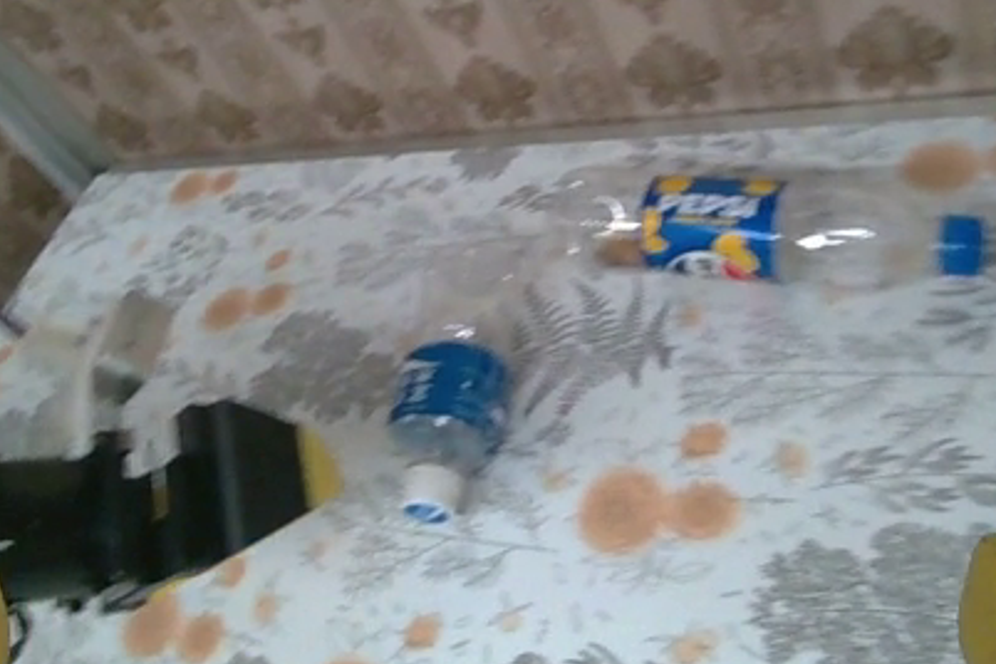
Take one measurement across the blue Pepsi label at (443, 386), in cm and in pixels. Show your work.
Actual span ≈ 6.1 cm
Edge pixels: (399, 374), (506, 403)
Apparent span = √((506 - 399)² + (403 - 374)²) = 111 px
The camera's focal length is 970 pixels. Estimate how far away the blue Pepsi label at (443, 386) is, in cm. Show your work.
Depth = focal length × actual span / apparent span = 970 × 6.1 / 111 = 53.3 cm
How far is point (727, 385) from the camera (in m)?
0.517
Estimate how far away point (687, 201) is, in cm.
53.2
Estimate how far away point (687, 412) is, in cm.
51.6
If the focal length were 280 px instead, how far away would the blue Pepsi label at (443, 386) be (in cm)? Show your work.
Depth = focal length × actual span / apparent span = 280 × 6.1 / 111 = 15.4 cm
